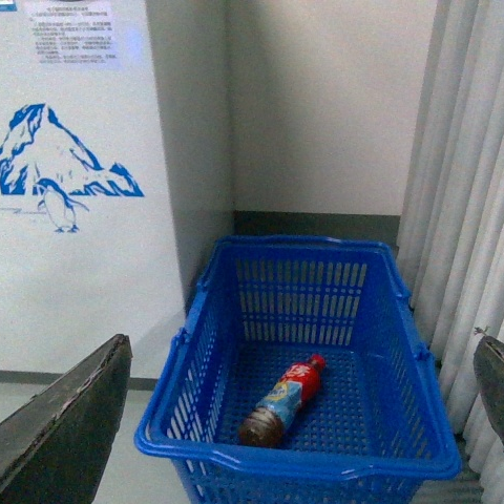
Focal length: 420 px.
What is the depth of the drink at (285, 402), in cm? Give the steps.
Actual size ≈ 5.4 cm
Edges: (271, 391), (296, 411)
Size in the image = √((296 − 271)² + (411 − 391)²) = 32 px
Distance from the camera = focal length × actual size ÷ size in the image = 420 × 5.4 ÷ 32 = 70.9 cm
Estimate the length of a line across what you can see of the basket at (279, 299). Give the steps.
Actual size ≈ 32.4 cm
Edges: (164, 370), (434, 370)
Size in the image = 434 − 164 = 270 px
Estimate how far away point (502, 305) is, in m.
0.545
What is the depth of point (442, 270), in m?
0.774
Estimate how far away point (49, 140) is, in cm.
51.1
